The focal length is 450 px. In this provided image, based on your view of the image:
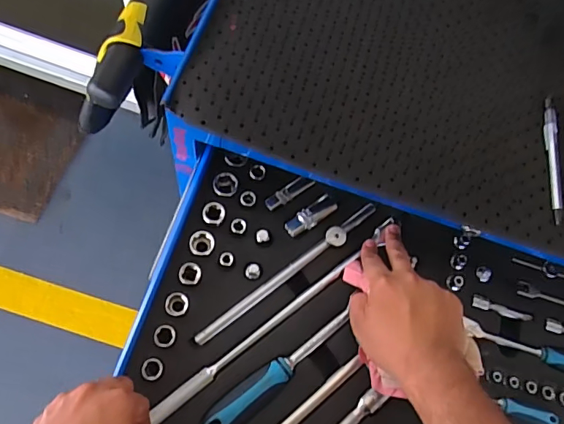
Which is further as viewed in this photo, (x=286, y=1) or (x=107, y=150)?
(x=107, y=150)

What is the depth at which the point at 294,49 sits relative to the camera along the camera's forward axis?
493 mm

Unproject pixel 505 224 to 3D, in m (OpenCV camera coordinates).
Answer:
(0.223, 0.013, 0.453)

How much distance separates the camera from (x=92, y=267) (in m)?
1.361

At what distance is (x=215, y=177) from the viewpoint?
0.508 meters

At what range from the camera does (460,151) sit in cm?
47.7

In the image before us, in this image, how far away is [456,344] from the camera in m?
0.400

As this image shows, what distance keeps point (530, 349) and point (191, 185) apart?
416 millimetres

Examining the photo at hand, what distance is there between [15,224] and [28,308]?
262 mm

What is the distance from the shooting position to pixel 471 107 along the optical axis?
1.632ft

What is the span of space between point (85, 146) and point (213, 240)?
1120 millimetres

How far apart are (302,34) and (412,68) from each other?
0.129m

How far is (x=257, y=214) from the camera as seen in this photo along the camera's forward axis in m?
0.506

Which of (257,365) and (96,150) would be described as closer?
(257,365)

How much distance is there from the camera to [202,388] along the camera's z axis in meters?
0.440

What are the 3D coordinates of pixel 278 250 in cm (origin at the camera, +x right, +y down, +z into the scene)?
(-0.4, 4.2, 49.9)

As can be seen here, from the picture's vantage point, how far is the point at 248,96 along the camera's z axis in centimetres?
45.7

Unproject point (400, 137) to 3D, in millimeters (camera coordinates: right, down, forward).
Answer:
(123, -78, 472)

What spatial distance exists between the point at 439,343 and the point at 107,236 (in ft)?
3.894

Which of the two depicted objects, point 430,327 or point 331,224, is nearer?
point 430,327

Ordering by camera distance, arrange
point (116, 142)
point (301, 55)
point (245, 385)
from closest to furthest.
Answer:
1. point (245, 385)
2. point (301, 55)
3. point (116, 142)

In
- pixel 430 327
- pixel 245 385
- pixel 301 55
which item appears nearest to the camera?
pixel 430 327

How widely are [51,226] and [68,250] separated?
0.088m
